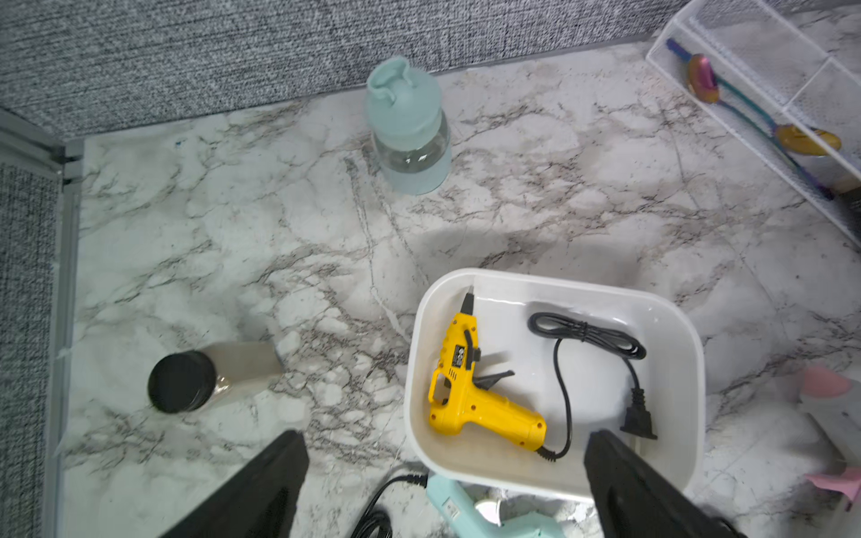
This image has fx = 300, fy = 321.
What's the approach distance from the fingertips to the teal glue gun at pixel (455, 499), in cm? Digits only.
10
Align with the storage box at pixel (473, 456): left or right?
right
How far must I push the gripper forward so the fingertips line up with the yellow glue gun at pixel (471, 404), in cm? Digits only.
14
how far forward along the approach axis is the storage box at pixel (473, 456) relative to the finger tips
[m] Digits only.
0.11
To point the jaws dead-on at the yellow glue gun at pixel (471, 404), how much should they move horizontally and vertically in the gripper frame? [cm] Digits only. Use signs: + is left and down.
-3, 14
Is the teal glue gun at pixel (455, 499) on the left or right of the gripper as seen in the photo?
right
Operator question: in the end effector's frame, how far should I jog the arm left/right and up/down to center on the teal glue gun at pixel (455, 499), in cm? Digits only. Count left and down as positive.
-1, 21
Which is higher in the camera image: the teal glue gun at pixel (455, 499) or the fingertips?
the fingertips
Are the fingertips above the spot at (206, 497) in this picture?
yes
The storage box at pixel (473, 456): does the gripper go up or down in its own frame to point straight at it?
down
